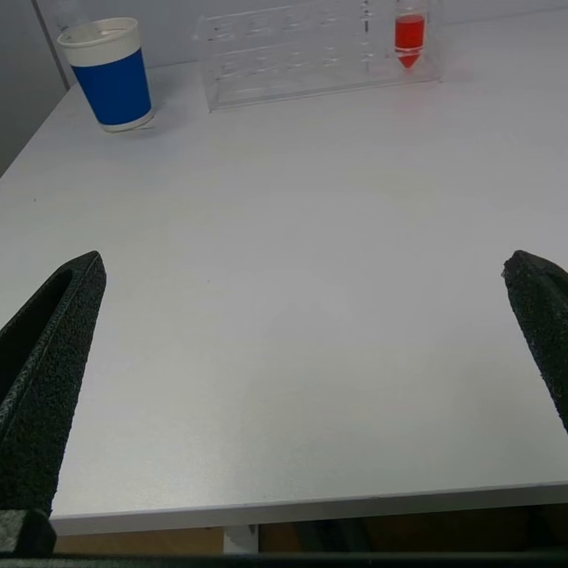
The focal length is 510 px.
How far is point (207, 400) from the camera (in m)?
0.259
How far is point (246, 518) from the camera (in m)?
0.222
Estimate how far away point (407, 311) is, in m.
0.285
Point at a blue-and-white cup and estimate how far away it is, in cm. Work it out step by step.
Pixel: (103, 48)
Edges: (78, 81), (144, 69)
Size in the image = √((144 − 78)² + (81 − 69)²) = 67 px
True size ≈ 6.5 cm
Distance = focal length × true size / size in the image = 510 × 6.5 / 67 = 49.5 cm
